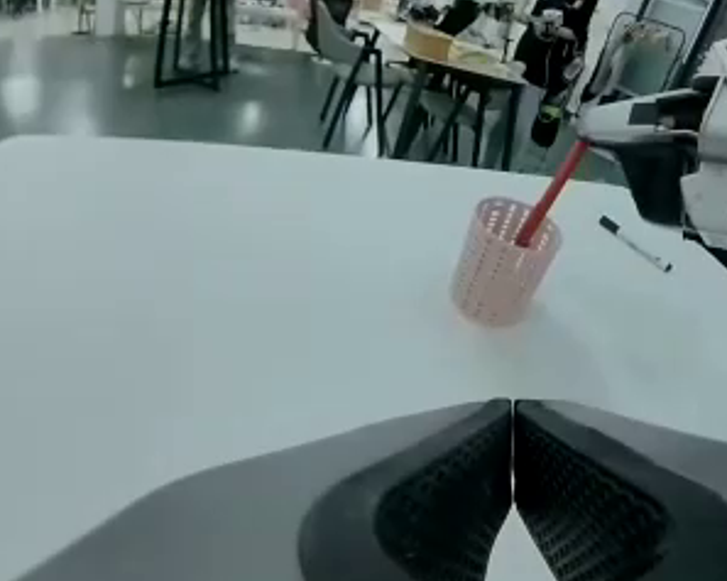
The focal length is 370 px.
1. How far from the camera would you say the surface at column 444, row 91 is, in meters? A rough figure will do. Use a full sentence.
The surface at column 444, row 91 appears at a camera distance of 1.96 meters.
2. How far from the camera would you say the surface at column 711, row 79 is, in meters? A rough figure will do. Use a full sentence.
The surface at column 711, row 79 appears at a camera distance of 0.14 meters.
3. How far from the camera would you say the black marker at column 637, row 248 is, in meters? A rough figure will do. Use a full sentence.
The black marker at column 637, row 248 appears at a camera distance of 0.48 meters.
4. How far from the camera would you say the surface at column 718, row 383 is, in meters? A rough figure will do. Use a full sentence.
The surface at column 718, row 383 appears at a camera distance of 0.30 meters.
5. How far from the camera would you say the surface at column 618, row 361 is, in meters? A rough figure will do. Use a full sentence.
The surface at column 618, row 361 appears at a camera distance of 0.32 meters.
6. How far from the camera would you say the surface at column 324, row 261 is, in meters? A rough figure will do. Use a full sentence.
The surface at column 324, row 261 appears at a camera distance of 0.40 meters.
